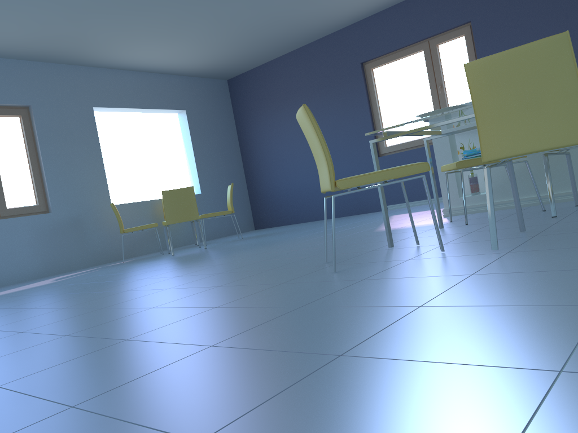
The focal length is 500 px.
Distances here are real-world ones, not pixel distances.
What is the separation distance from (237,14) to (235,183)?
3021 mm

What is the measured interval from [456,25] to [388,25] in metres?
0.88

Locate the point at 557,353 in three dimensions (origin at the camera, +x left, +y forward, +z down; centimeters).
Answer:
(-42, 79, 22)

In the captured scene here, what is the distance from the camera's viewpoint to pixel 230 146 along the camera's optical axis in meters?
8.06

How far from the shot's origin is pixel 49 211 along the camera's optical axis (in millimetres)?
5845

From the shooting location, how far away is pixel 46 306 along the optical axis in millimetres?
2735

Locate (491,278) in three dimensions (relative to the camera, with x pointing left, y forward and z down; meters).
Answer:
(-0.57, 1.41, 0.17)

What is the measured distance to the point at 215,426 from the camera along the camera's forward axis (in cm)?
75

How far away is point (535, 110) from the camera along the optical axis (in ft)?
5.68

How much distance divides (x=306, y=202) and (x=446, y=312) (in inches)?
250

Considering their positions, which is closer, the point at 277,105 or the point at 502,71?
the point at 502,71

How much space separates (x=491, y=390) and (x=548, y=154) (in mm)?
2201

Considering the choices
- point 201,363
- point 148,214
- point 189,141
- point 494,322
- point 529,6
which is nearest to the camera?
point 494,322

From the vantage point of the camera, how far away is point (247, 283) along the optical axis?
7.17 feet

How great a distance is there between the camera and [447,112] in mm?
2227

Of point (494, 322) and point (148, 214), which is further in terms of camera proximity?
point (148, 214)

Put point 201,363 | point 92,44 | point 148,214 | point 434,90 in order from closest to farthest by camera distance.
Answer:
point 201,363 < point 92,44 < point 434,90 < point 148,214

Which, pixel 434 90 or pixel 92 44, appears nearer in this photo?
pixel 92 44

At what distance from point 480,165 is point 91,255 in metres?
4.78

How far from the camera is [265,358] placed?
41.1 inches

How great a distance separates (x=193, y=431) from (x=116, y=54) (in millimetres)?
6171

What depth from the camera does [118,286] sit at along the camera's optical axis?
3095mm

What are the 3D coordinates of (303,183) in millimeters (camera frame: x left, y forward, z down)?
(-215, 7465, -492)
